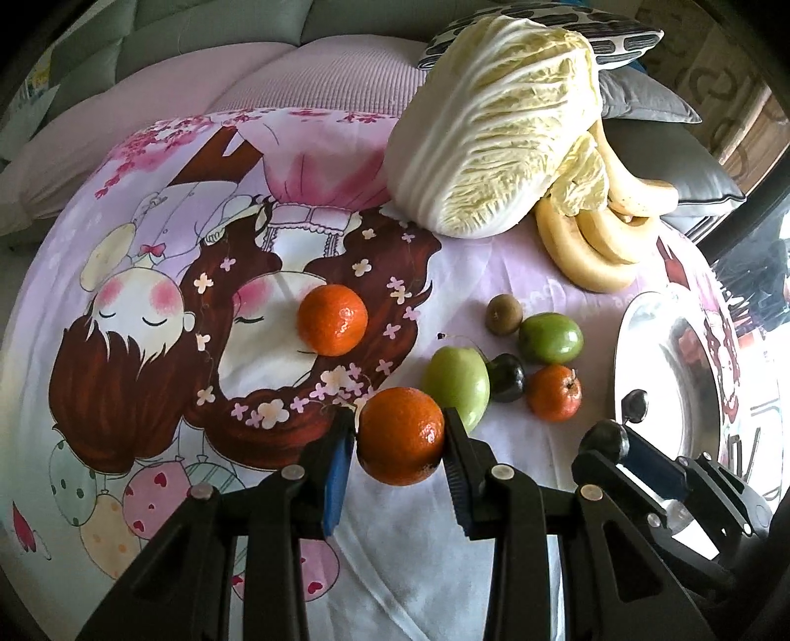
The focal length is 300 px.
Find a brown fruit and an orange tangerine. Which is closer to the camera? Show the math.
Brown fruit: pixel (504, 314), depth ~ 18.8 cm
Orange tangerine: pixel (400, 435), depth ~ 9.8 cm
Depths: 9.8 < 18.8
Answer: orange tangerine
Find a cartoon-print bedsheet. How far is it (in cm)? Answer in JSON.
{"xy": [148, 296], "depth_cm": 15.9}
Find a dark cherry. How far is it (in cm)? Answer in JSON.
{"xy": [509, 377], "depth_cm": 17.2}
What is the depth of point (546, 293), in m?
0.22
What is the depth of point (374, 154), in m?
0.25
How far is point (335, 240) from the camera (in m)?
0.21
